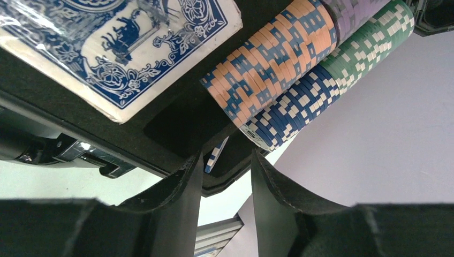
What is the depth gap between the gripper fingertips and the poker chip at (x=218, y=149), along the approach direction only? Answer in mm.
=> 6 mm
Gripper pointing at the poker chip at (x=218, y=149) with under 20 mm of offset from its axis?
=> yep
